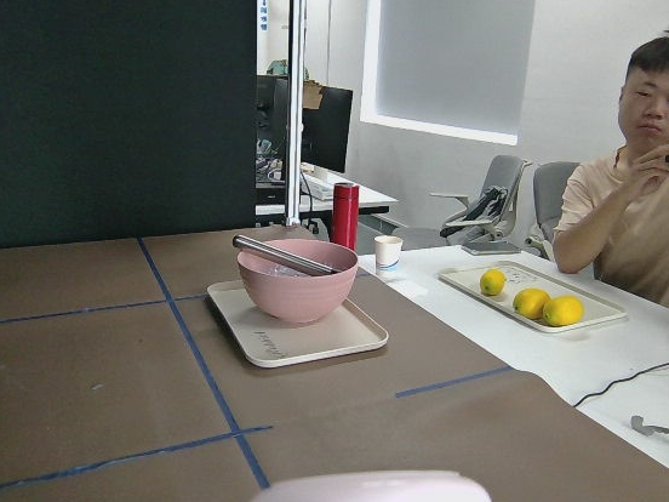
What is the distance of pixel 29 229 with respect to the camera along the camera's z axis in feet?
3.98

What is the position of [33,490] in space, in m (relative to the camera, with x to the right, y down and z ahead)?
(-0.283, 0.225, 0.521)

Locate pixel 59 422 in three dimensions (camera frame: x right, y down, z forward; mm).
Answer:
(-308, 192, 623)

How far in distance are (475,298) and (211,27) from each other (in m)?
0.88

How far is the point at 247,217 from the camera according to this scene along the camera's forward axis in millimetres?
1447

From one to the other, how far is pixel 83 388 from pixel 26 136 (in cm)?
71.6

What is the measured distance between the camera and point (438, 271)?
148.3 cm

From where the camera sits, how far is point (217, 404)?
0.67 metres

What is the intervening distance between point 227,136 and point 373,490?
132.8 centimetres

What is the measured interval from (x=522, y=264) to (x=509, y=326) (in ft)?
1.41

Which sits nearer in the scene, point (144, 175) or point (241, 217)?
point (144, 175)

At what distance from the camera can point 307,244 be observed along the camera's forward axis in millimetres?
982

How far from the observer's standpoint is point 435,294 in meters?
1.32

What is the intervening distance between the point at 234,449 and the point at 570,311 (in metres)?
0.81

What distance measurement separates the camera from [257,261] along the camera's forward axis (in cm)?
91.8

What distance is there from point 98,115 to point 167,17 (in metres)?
0.27

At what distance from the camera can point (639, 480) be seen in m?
0.58

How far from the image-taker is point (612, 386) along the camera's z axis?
96.3 cm

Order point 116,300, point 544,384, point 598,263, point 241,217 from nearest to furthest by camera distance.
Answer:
point 544,384 < point 116,300 < point 241,217 < point 598,263

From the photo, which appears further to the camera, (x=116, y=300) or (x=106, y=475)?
(x=116, y=300)

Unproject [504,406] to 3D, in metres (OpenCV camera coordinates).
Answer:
(0.210, 0.192, 0.702)

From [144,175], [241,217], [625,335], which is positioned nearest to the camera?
[625,335]

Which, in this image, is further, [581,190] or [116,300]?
[581,190]
